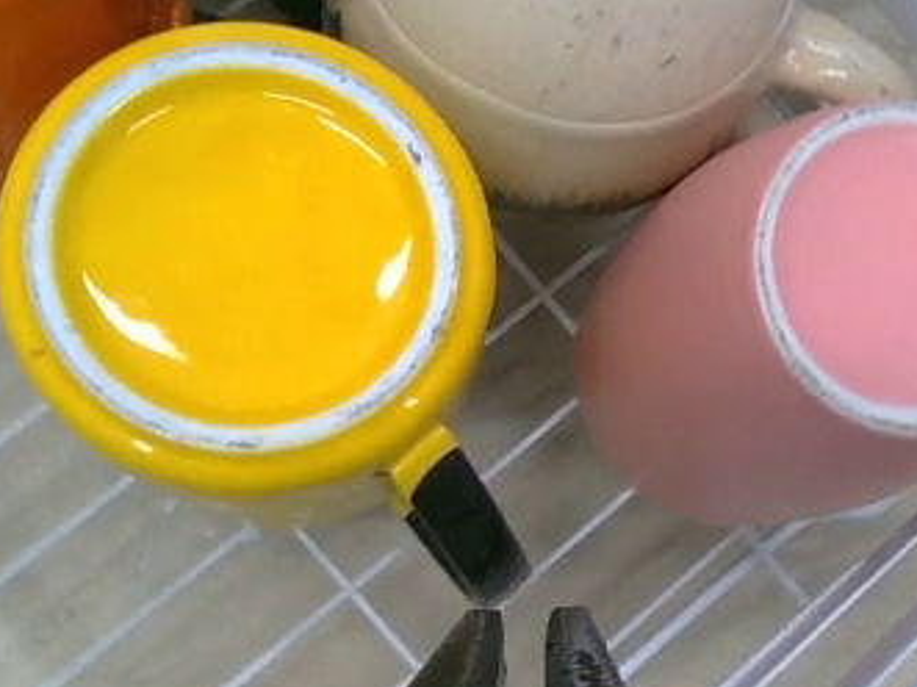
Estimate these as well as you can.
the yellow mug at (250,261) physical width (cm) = 8.2
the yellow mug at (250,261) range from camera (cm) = 17.9
